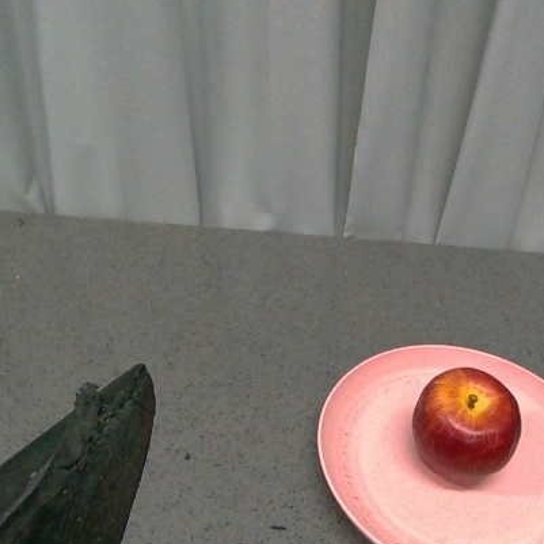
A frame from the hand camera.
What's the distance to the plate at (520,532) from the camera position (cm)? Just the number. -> 38.2
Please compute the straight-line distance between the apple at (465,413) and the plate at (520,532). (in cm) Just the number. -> 9.3
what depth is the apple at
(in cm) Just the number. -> 38.4
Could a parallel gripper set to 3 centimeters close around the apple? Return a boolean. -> false
